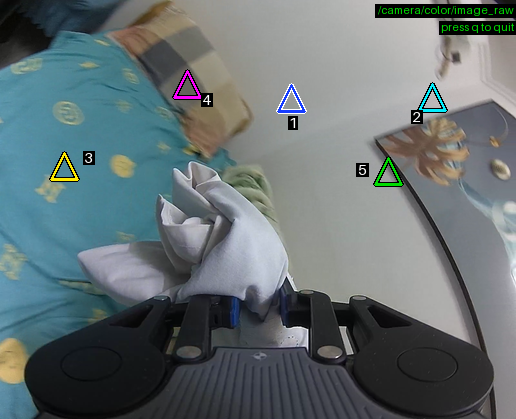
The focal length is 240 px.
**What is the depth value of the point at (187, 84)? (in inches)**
Roughly 35.1 inches from the viewpoint.

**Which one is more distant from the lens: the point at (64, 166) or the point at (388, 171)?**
The point at (388, 171), I'd say.

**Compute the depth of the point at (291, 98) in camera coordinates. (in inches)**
Around 52.0 inches.

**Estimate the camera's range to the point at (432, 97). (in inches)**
Estimated at 46.4 inches.

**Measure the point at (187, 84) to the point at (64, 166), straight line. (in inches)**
About 28.5 inches apart.

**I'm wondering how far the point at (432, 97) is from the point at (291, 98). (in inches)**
About 40.6 inches apart.

